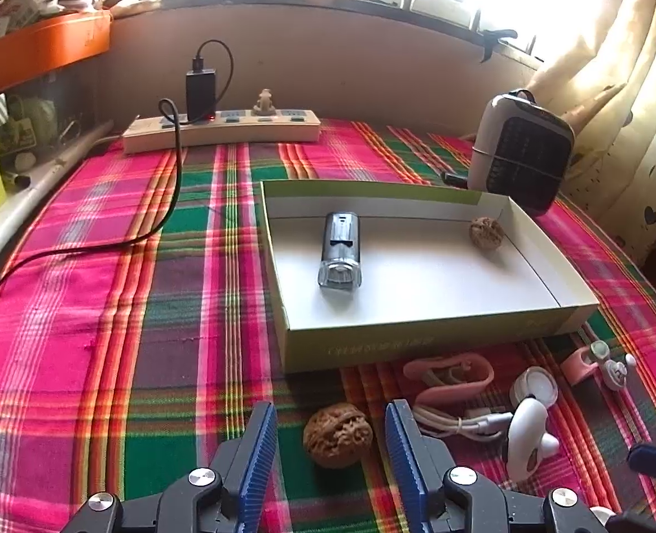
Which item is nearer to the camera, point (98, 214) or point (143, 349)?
point (143, 349)

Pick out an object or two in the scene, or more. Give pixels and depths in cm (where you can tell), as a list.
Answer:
- white cable [463, 422]
- walnut [487, 232]: 27.8 cm
- pink clip [449, 373]: 17.1 cm
- white round gadget [528, 437]: 13.2 cm
- charger [201, 92]: 37.9 cm
- small heater [522, 155]: 32.5 cm

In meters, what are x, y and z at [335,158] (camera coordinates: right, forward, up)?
(0.008, 0.395, 0.127)

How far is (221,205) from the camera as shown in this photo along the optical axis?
0.952 ft

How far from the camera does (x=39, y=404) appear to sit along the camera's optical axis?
131 millimetres

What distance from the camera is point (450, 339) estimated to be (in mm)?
186

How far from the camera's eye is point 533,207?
1.171 ft

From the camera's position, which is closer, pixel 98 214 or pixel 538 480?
pixel 538 480

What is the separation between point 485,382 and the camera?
165mm

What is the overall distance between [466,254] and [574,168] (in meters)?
0.555

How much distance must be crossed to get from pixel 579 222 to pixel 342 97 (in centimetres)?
44.4

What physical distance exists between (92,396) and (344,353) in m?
0.138

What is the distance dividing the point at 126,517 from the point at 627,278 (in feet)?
1.719

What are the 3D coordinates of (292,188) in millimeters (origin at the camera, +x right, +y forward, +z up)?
(-27, 265, 61)

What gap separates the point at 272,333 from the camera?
7.60 inches

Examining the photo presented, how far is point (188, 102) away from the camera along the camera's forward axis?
382 millimetres

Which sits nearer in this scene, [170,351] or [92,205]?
[170,351]

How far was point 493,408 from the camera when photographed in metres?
0.169
